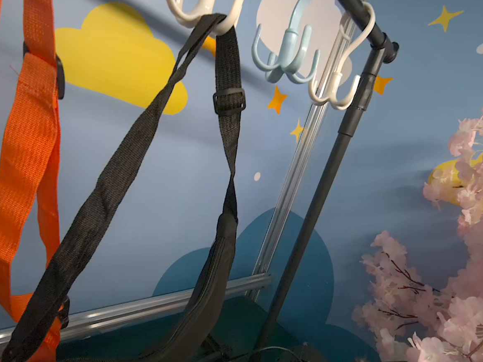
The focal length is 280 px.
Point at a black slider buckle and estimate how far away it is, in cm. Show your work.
Pixel: (226, 106)
Endpoints: (213, 104), (245, 99)
Size in the image = √((245 - 213)² + (104 - 99)²) = 32 px
Actual size ≈ 3.1 cm
Depth = focal length · actual size / size in the image = 280 · 3.1 / 32 = 27.1 cm
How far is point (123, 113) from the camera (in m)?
0.488
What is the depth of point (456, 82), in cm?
65.4
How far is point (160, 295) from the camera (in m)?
0.701
